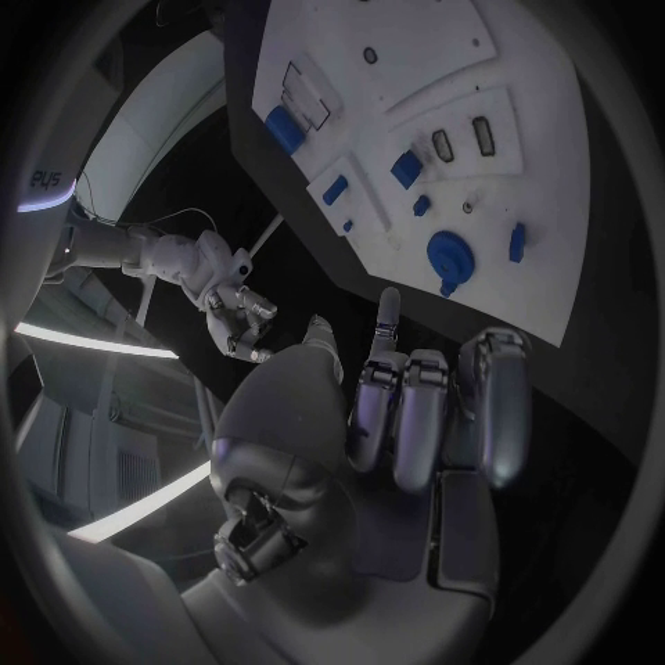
the spot at (x=286, y=259) depth (from camera) (cm) = 107.8
depth gap the spot at (x=313, y=154) vs the spot at (x=466, y=191) (cm) = 11.7
the spot at (x=417, y=272) z distance from camera (cm) = 27.1
